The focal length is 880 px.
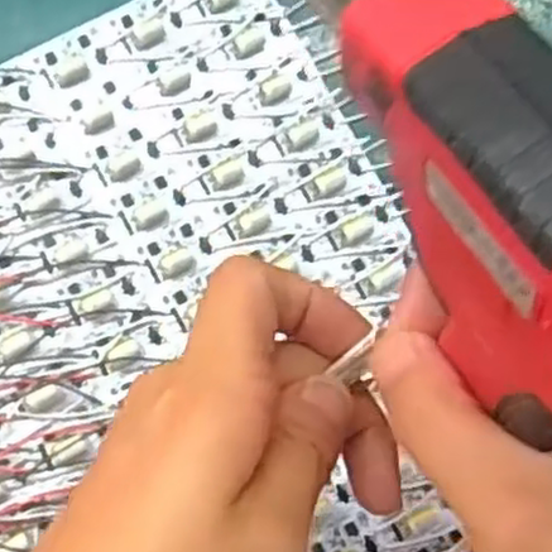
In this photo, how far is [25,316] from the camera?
34.4 cm

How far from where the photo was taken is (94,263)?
0.351m

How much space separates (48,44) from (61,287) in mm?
102

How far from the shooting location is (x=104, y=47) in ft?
1.200

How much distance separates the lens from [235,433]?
195mm

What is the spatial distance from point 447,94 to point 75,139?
23.5 cm

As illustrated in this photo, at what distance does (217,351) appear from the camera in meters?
0.206

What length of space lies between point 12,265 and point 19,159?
4.4 centimetres

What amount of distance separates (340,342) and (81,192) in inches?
6.42

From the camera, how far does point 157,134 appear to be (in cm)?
36.1

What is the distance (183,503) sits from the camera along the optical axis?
0.610ft

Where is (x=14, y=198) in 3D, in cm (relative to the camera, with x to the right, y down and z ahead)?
(-10.5, -3.1, 35.1)

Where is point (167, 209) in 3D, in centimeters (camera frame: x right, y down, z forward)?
(-4.4, -2.7, 35.6)

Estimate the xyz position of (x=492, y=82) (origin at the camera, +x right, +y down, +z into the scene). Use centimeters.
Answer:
(3.6, -3.3, 15.1)

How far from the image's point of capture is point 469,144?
148 millimetres

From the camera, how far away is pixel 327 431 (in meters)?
0.223
